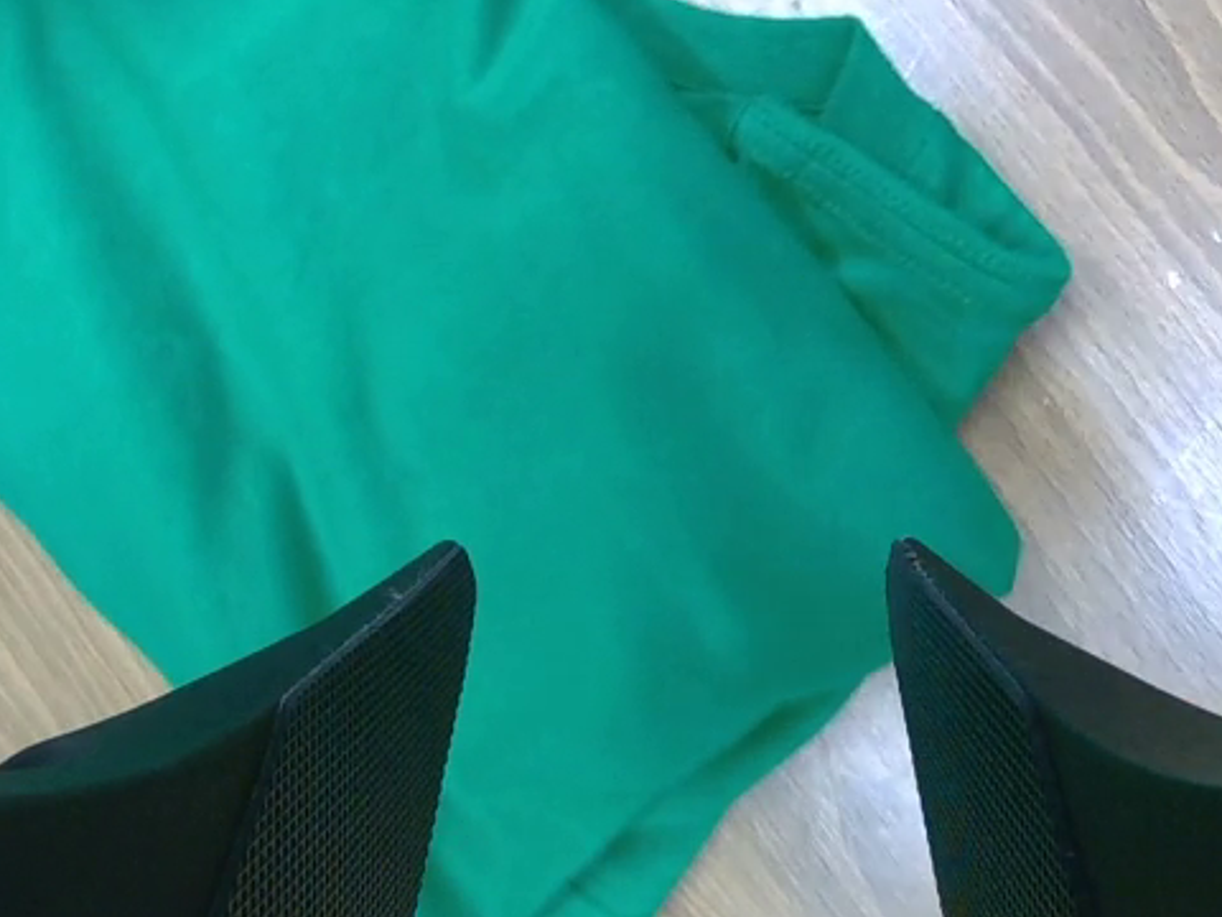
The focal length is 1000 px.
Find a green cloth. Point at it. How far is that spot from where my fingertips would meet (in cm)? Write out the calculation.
Where the fingertips would meet: pixel (673, 565), depth: about 14.9 cm
Green cloth: pixel (342, 230), depth: about 21.5 cm
Forward = object depth - fingertip depth = 21.5 - 14.9 = 6.6 cm
Right of the fingertips: about -7.4 cm
Down from the fingertips: about -6.3 cm
Distance = sqrt(forward^2 + right^2 + down^2) = sqrt(6.6^2 + (-7.4)^2 + (-6.3)^2) = 11.7 cm
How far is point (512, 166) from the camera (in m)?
0.202
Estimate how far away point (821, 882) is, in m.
0.237
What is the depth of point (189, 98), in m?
0.218
